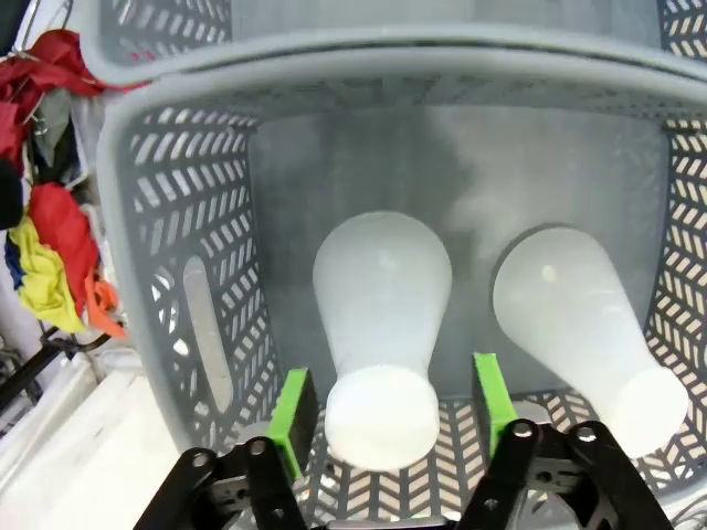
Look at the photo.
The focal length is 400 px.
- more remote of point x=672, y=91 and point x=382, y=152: point x=382, y=152
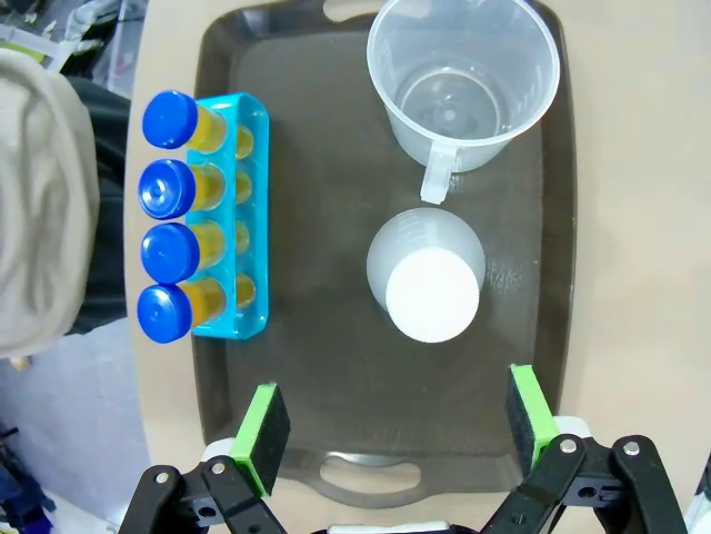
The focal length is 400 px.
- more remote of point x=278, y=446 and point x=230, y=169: point x=230, y=169
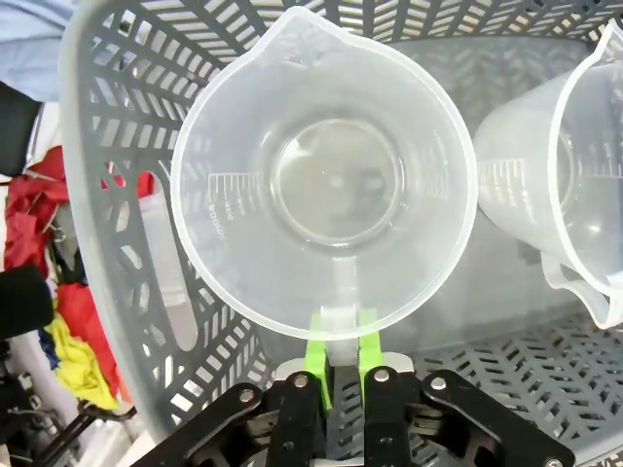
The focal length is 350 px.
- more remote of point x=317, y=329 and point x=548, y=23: point x=548, y=23
